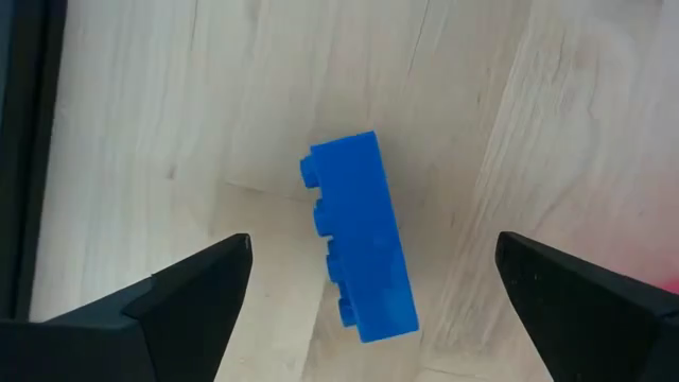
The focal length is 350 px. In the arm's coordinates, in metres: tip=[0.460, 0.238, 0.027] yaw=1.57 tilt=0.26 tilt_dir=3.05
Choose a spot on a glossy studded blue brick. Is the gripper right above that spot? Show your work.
Glossy studded blue brick: pixel (361, 239)
Spot straight below the gripper: (374, 254)
Offset right in the image ≈ -0.004 m
Offset up in the image ≈ 0.007 m
Image right, in the arm's axes = (cos(yaw), sin(yaw)) = (cos(1.57), sin(1.57)) = (0.001, 1.000)
Image up, in the arm's axes = (-sin(yaw), cos(yaw)) = (-1.000, 0.001)
Move = offset right × image right + offset up × image up = -0.004 × (0.001, 1.000) + 0.007 × (-1.000, 0.001) = (-0.007, -0.004) m
New position = tip + move = (0.460, 0.238) + (-0.007, -0.004) = (0.453, 0.234) m
Length of the move = √((-0.007)² + (-0.004)²) = 0.008 m
Lined up (within 0.02 m)? 0.008 < 0.02, so yes
